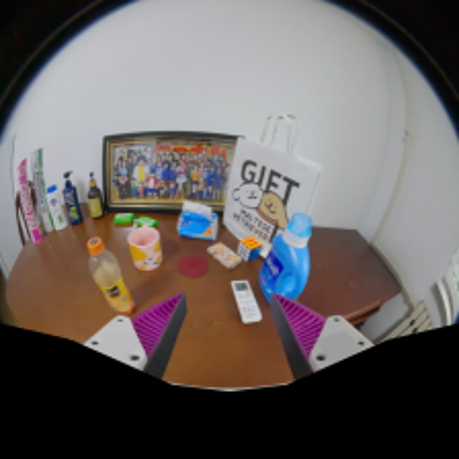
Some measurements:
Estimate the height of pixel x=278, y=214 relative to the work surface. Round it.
18 centimeters
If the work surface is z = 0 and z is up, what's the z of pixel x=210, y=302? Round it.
0 centimeters
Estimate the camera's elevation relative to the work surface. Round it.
41 centimeters
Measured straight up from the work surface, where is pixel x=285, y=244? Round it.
19 centimeters
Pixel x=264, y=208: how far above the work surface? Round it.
17 centimeters
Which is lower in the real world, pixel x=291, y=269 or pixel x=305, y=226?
Pixel x=291, y=269
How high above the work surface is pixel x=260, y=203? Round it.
18 centimeters
